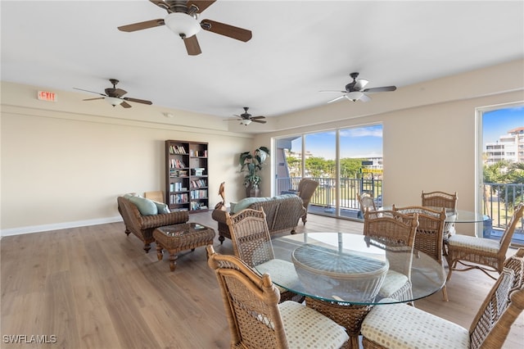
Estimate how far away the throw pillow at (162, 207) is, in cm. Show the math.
Opposite edges: (154, 201), (170, 212)
True span ≈ 32.9 cm
Span in the image = sqrt((170 - 154)^2 + (212 - 201)^2) = 19 px
Focal length ≈ 230 px
Depth = focal length * true span / span in the image = 230 * 32.9 / 19 = 398.3 cm
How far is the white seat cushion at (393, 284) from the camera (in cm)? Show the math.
Opposite edges: (394, 271), (383, 298)
True span ≈ 18.7 cm
Span in the image = sqrt((394 - 383)^2 + (298 - 271)^2) = 29 px
Depth = focal length * true span / span in the image = 230 * 18.7 / 29 = 148.3 cm
